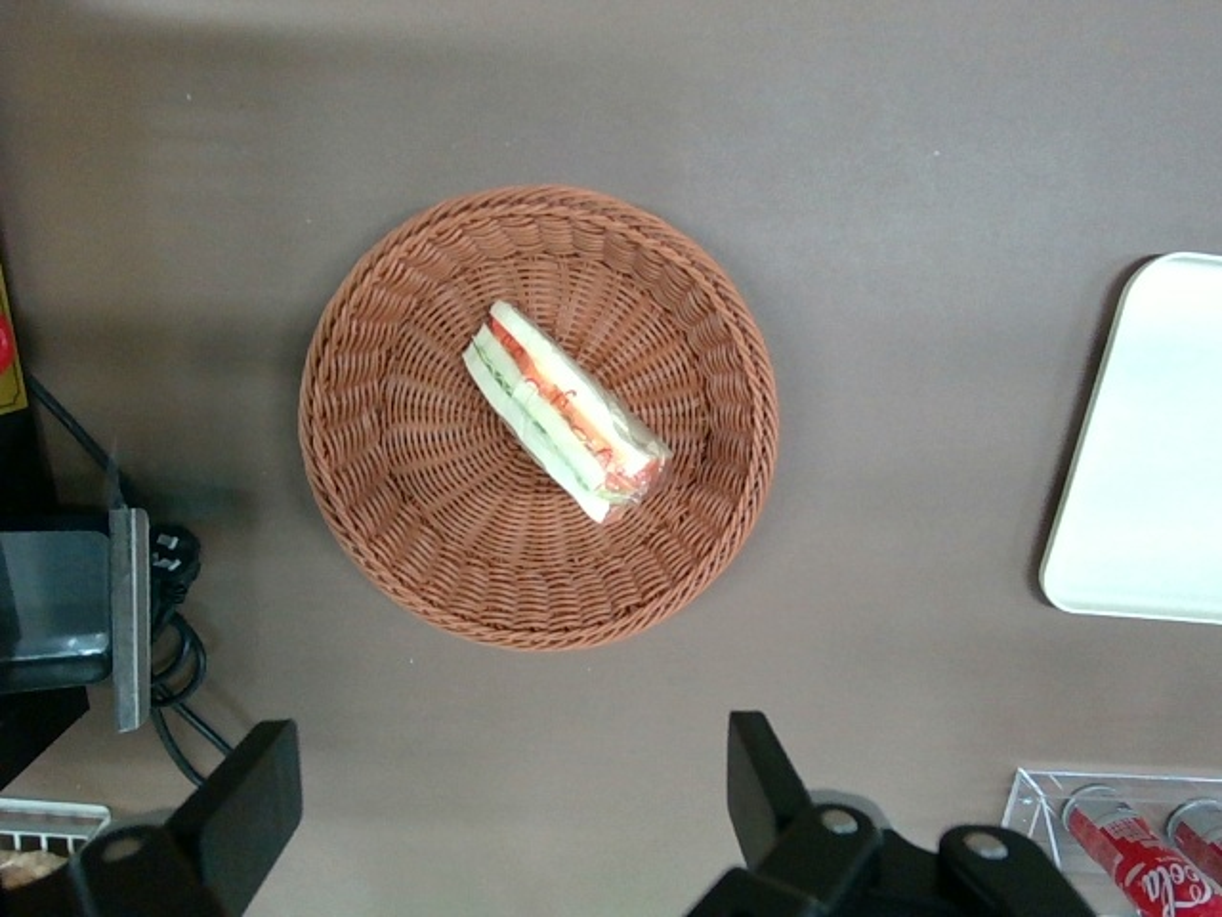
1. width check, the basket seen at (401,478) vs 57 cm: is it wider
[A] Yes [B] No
[B] No
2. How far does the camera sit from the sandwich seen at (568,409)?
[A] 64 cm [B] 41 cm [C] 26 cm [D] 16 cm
[B] 41 cm
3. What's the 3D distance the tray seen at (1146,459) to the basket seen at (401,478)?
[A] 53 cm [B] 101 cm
[A] 53 cm
